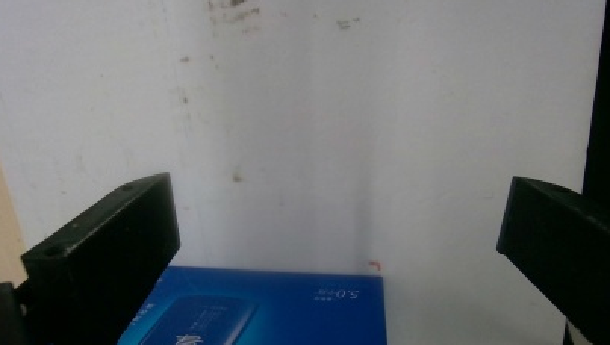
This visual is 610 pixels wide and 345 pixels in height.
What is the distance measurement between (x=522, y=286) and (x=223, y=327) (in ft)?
0.74

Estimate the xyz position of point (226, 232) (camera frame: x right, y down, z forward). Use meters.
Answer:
(-0.069, 0.052, 0.286)

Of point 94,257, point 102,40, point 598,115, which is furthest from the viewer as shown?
point 102,40

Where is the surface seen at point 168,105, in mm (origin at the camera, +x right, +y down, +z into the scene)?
(-111, -55, 267)

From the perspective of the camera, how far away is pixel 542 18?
8.14 inches

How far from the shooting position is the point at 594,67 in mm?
208

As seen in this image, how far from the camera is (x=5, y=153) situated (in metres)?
0.31

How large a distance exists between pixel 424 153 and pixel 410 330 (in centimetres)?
15.2

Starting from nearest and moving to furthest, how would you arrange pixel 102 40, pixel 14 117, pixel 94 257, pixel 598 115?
pixel 94 257 → pixel 598 115 → pixel 102 40 → pixel 14 117

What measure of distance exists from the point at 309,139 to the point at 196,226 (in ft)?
0.42

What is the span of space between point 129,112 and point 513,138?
29.9 centimetres

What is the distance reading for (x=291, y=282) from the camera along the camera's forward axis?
26.5 centimetres

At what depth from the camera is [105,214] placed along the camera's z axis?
0.07m

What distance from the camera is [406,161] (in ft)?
0.80

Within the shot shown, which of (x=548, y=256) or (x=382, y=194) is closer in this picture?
(x=548, y=256)

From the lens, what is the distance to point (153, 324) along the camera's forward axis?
22.3 cm

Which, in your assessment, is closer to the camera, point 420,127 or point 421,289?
point 420,127

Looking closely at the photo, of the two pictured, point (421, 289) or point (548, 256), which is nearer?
point (548, 256)

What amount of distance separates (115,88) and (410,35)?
0.24m

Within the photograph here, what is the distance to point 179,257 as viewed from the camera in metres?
0.30

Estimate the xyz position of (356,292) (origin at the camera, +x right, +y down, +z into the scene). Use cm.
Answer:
(3.9, 9.0, 24.6)

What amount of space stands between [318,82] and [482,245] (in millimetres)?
175

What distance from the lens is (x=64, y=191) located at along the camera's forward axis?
1.011 ft
